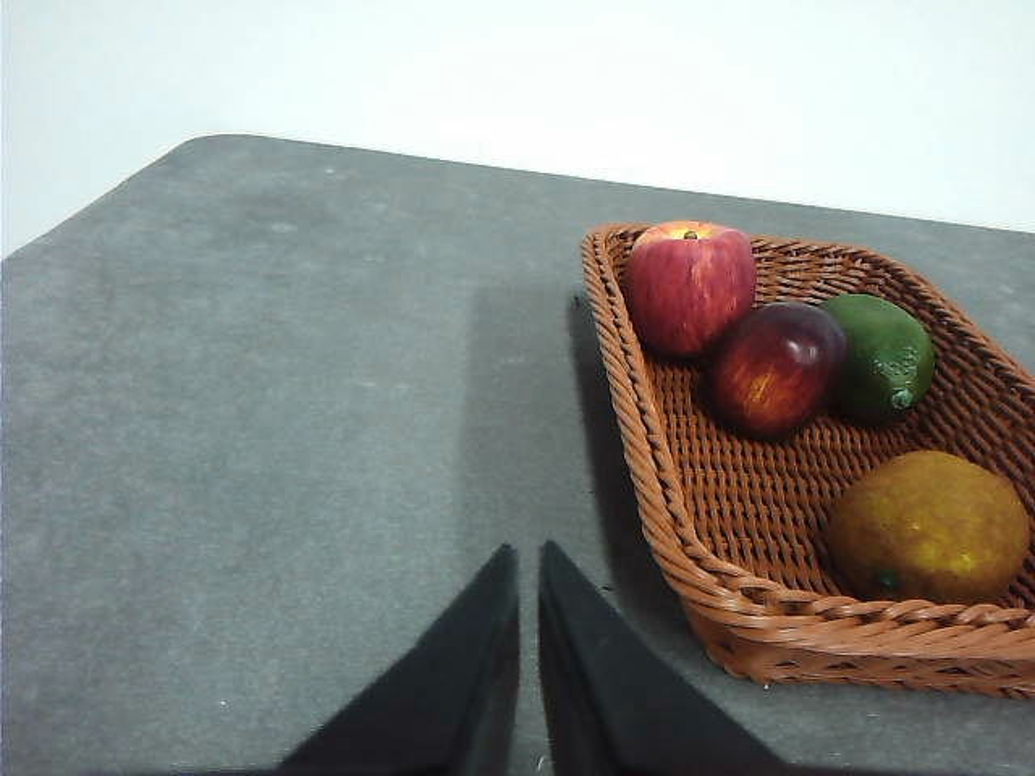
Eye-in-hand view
Which sits closer to the camera, the apple at (691, 285) or the basket at (647, 429), in this frame?
the basket
I'm curious how wide the dark fruit at (773, 367) is.
68 mm
Give me the depth of the golden oval fruit at (927, 526).
251 mm
Quick check: how far is the dark fruit at (773, 367) from the basket at (647, 429)?
97 mm
